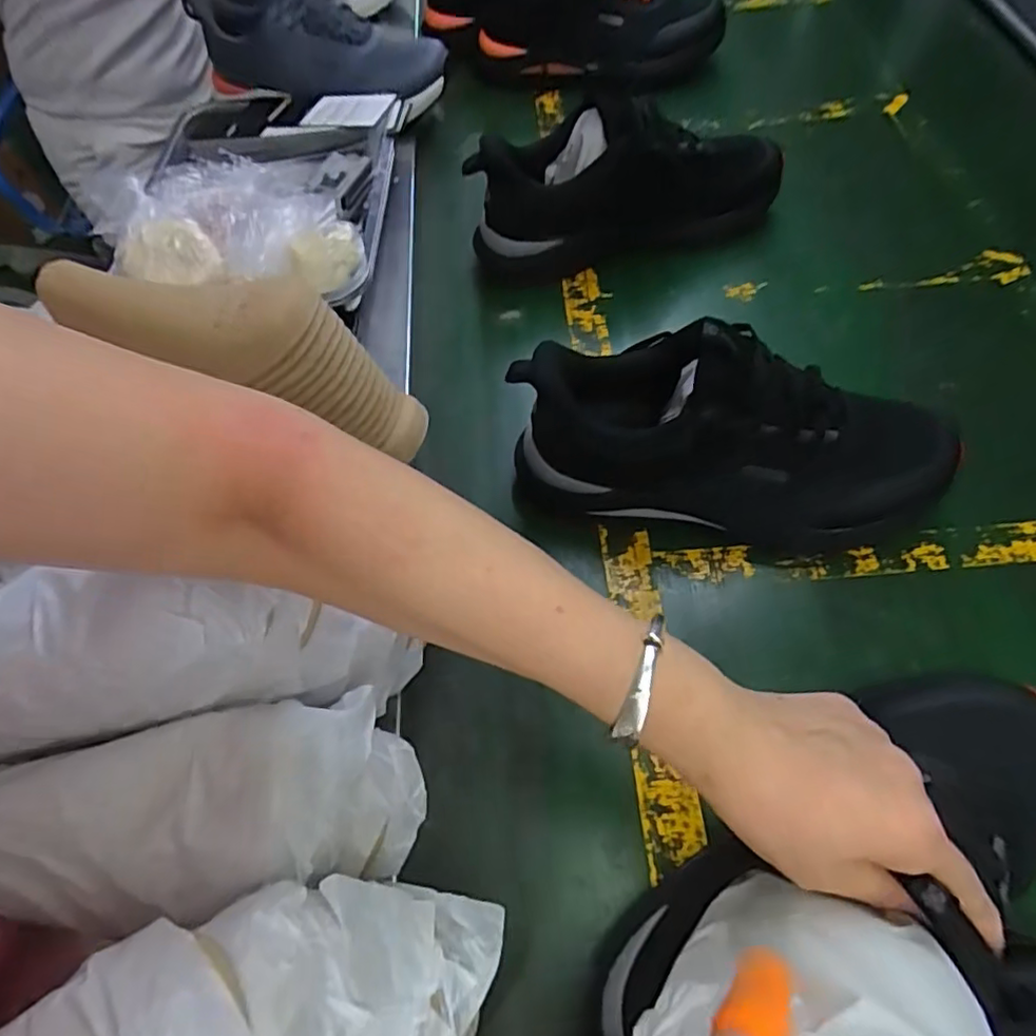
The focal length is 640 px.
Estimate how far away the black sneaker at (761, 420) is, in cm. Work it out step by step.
Edge pixels: (505, 378), (961, 457)
True span across the view ≈ 32.7 cm
Apparent span = √((961 − 505)² + (457 − 378)²) = 463 px
Distance = focal length × true span / apparent span = 640 × 32.7 / 463 = 45.2 cm
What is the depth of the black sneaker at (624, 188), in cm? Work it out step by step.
Edge pixels: (474, 230), (783, 158)
True span across the view ≈ 31.2 cm
Apparent span = √((783 − 474)² + (230 − 158)²) = 317 px
Distance = focal length × true span / apparent span = 640 × 31.2 / 317 = 63.0 cm
